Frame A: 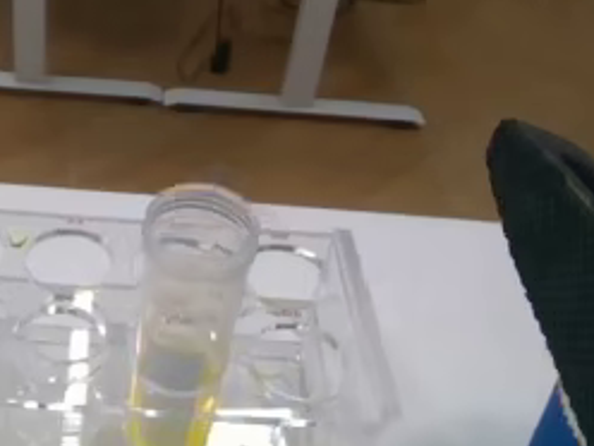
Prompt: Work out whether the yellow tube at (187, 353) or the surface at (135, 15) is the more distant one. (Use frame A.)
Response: The surface at (135, 15).

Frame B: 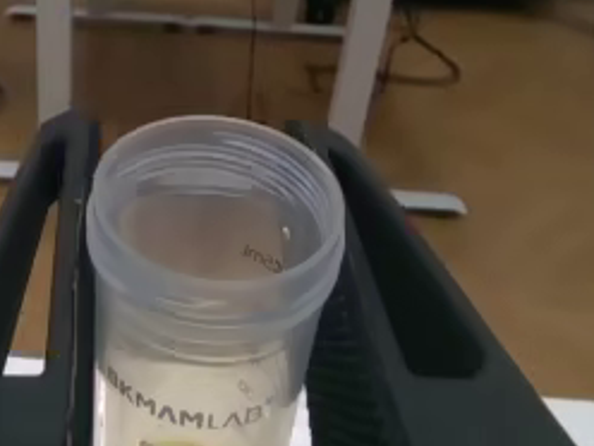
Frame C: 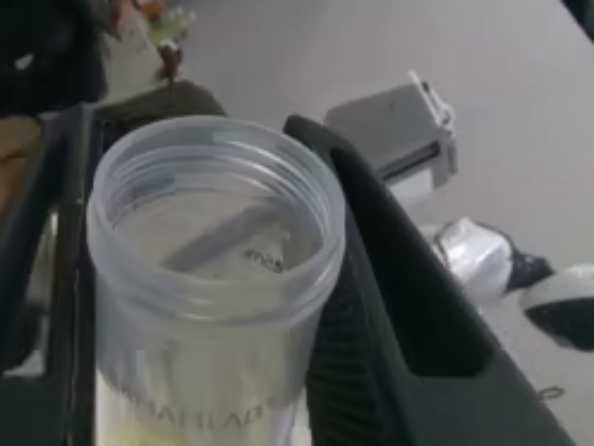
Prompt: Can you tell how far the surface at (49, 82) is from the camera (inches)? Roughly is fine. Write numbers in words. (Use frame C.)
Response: Eighty-nine inches.

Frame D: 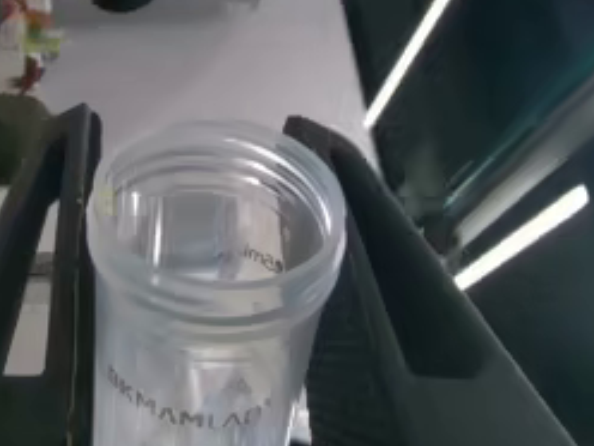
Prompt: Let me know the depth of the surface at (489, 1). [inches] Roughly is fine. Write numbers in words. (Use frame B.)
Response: One hundred twenty inches.

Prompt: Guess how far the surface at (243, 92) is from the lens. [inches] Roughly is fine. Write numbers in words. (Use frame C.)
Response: One hundred forty-one inches.

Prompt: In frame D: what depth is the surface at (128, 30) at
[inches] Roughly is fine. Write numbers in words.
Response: One hundred forty-four inches.

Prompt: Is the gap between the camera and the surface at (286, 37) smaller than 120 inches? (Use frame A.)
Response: Yes.

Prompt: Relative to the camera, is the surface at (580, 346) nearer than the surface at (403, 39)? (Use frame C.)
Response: Yes.

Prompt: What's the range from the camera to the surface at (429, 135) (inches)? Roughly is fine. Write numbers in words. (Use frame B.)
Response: Eighty-three inches.

